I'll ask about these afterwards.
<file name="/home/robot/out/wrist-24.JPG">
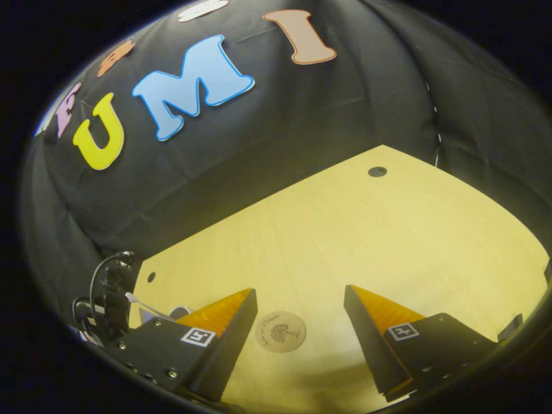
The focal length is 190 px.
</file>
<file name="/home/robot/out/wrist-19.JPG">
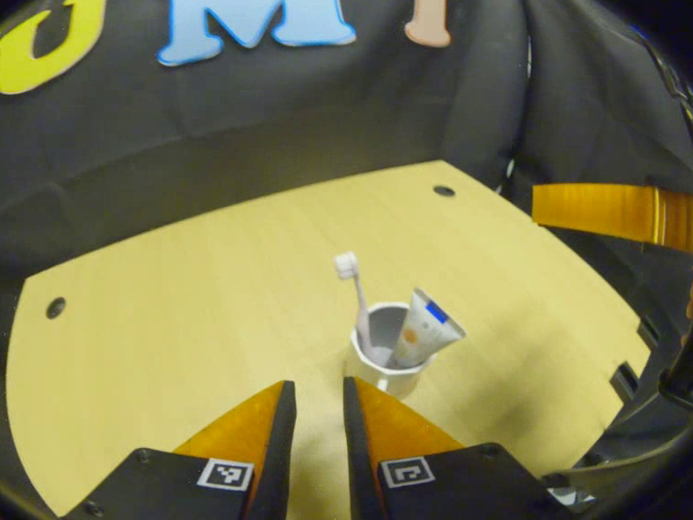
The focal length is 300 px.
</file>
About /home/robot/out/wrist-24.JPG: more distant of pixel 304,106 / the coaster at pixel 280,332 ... Pixel 304,106
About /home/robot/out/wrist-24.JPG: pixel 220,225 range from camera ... 60.6 centimeters
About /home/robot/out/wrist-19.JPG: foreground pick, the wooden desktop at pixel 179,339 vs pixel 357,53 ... The wooden desktop at pixel 179,339
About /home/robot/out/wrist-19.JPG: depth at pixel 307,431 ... 27.1 centimeters
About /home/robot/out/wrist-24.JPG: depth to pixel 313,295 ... 26.4 centimeters
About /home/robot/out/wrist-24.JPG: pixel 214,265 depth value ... 44.5 centimeters
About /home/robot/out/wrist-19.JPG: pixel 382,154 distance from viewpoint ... 70.3 centimeters
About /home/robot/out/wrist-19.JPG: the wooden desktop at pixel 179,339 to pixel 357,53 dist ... 68.6 centimeters
